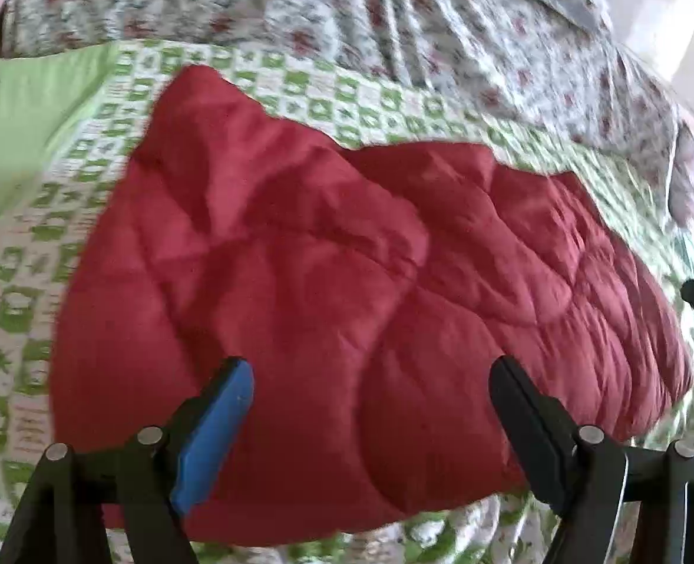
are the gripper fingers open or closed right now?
open

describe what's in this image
A red quilted fabric item lies spread out on a green and white patterned sheet, with a floral cloth behind it and two dark gripper fingers in the foreground.

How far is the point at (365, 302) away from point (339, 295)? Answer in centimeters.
1.5 cm.

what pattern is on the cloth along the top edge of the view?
floral print

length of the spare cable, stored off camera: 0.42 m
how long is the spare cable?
0.42 m

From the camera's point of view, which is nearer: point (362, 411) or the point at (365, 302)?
Point (362, 411).

